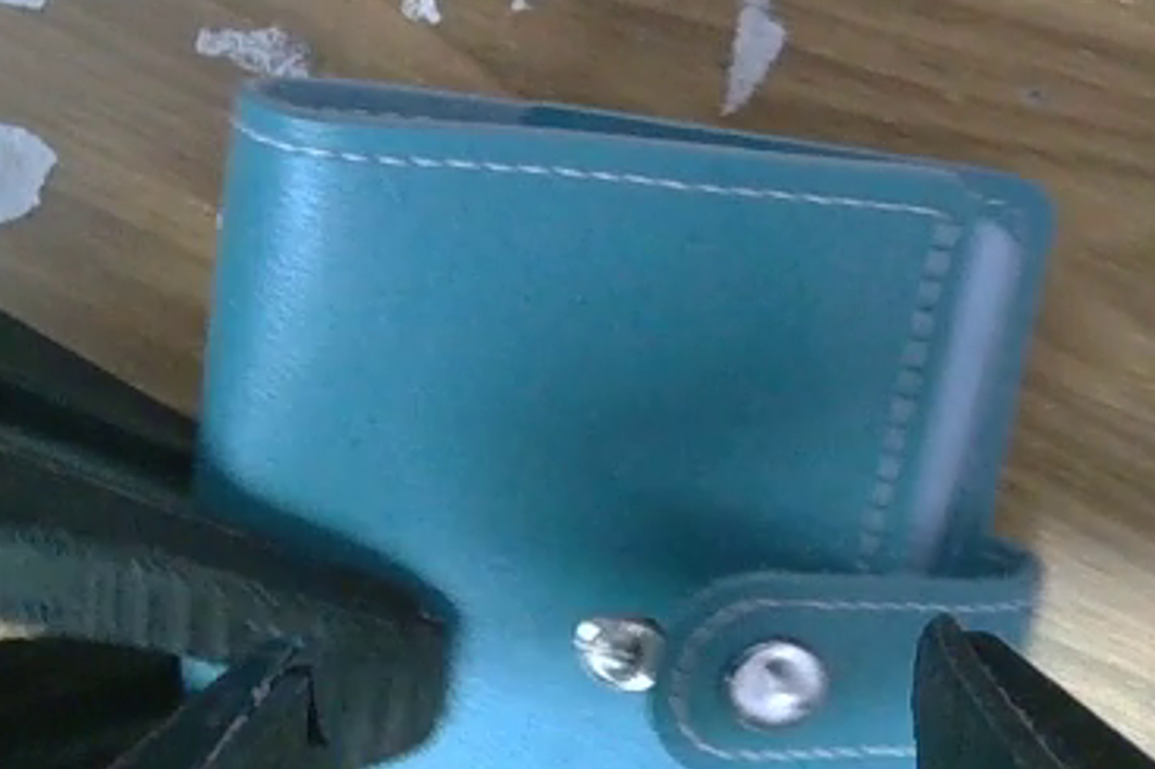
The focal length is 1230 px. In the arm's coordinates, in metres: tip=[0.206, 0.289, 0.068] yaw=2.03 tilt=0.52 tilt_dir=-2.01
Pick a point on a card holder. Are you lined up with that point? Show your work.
Card holder: pixel (566, 365)
Where the gripper would land: (671, 659)
Offset right in the image ≈ -0.010 m
Offset up in the image ≈ 0.025 m
Image right, in the arm's axes = (cos(yaw), sin(yaw)) = (cos(2.03), sin(2.03)) = (-0.443, 0.896)
Image up, in the arm's axes = (-sin(yaw), cos(yaw)) = (-0.896, -0.443)
Move = offset right × image right + offset up × image up = -0.010 × (-0.443, 0.896) + 0.025 × (-0.896, -0.443) = (-0.018, -0.020) m
Target = tip + move = (0.206, 0.289) + (-0.018, -0.020) = (0.188, 0.269) m
Distance to move = √((-0.018)² + (-0.020)²) = 0.027 m
Lined up (within 0.02 m)? 0.027 ≥ 0.02, so no
